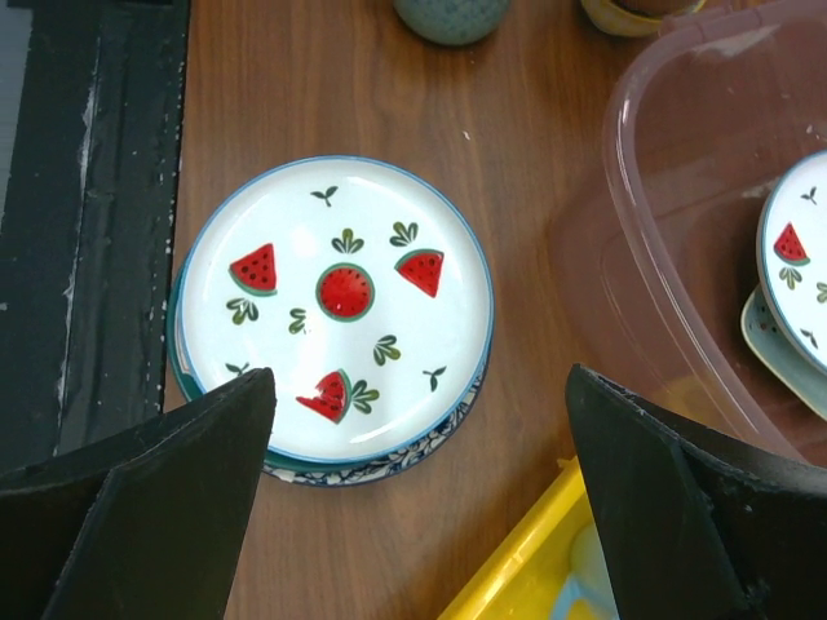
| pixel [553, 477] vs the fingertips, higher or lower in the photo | lower |
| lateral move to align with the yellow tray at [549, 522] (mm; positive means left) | -78 |
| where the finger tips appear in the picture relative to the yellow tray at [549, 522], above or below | above |
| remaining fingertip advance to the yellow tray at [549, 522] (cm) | 2 |
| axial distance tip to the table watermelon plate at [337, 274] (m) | 0.17 |
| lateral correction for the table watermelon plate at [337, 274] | left |
